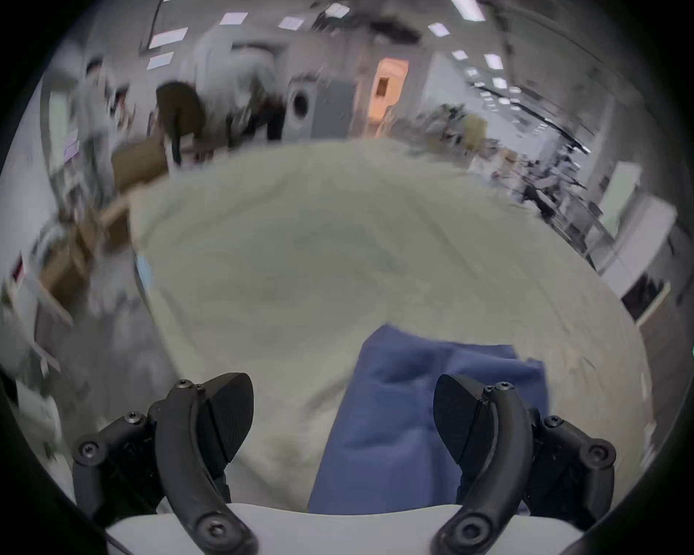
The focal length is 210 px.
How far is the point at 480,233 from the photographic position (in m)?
0.383

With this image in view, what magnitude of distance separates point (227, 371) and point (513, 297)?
0.393 meters

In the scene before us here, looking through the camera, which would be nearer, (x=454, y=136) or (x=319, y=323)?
(x=319, y=323)

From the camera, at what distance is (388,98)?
5042 mm

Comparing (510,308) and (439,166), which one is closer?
(510,308)

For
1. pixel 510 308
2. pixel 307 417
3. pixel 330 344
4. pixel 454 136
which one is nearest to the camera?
pixel 307 417

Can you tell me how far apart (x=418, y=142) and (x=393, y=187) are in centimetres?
504.9

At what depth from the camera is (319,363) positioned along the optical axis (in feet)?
0.566

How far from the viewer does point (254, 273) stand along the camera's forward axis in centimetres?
22.9

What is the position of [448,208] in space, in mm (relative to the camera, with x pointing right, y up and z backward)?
(239, 162, -437)

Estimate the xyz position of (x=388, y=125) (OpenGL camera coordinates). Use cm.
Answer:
(125.2, 452.6, -508.8)

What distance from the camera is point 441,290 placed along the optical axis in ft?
0.836

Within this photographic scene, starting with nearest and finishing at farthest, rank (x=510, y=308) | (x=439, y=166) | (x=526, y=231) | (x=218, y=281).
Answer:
(x=218, y=281)
(x=510, y=308)
(x=526, y=231)
(x=439, y=166)

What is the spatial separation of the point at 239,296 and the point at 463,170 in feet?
3.328

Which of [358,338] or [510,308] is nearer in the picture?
[358,338]

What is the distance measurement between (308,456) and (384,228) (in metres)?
0.313

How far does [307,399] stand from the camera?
0.149 meters

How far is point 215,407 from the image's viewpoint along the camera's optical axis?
0.196 feet

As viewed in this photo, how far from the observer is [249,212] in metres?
0.311

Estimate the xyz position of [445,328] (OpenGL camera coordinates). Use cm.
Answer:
(11.1, -5.8, -21.5)

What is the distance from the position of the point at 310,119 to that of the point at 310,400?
2.501 meters

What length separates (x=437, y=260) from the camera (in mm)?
295

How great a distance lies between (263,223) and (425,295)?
9.90 inches
